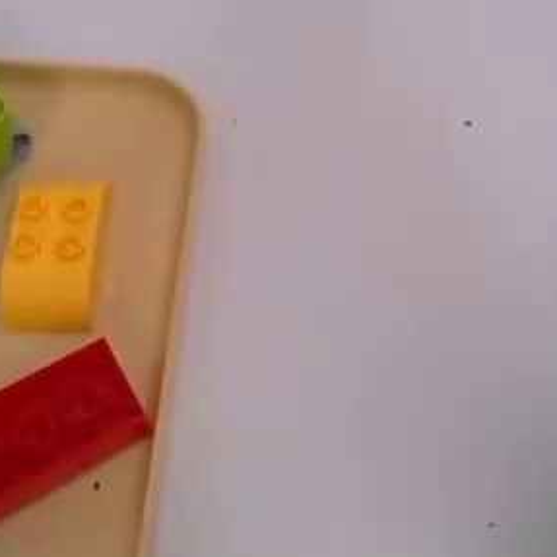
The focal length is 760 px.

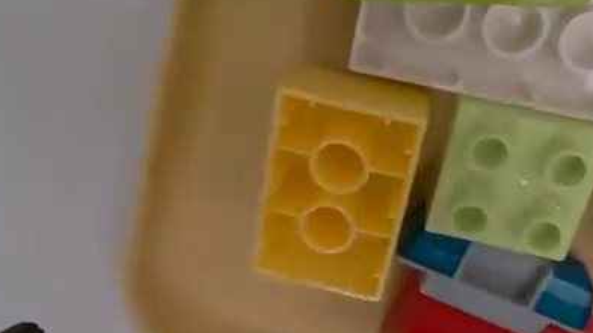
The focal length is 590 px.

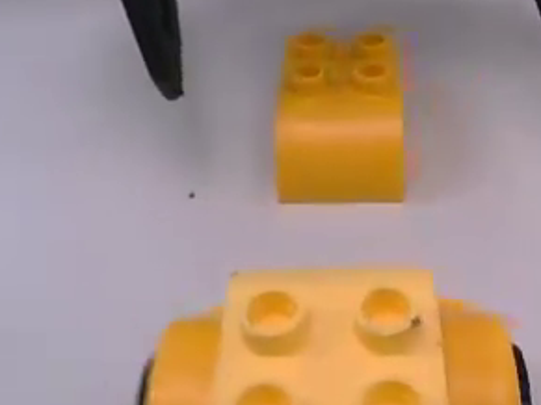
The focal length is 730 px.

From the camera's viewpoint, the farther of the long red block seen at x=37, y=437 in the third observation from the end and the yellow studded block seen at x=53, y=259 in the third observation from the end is the yellow studded block.
